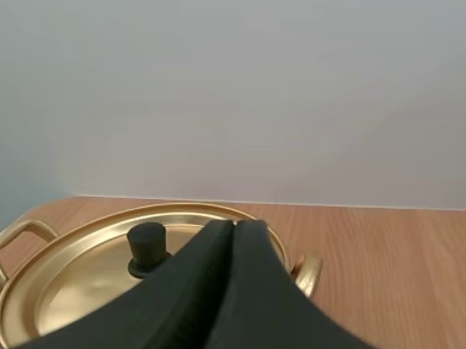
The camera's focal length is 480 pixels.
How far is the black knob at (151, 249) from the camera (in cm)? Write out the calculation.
Physical size ≈ 2.1 cm
Edges: (131, 251), (167, 249)
Size in pixels = sqrt((167 - 131)^2 + (251 - 249)^2) = 36 px
Depth = focal length * physical size / size in pixels = 480 * 2.1 / 36 = 28.0 cm
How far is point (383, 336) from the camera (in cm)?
33.6
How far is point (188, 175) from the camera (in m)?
0.526
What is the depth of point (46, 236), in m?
0.335
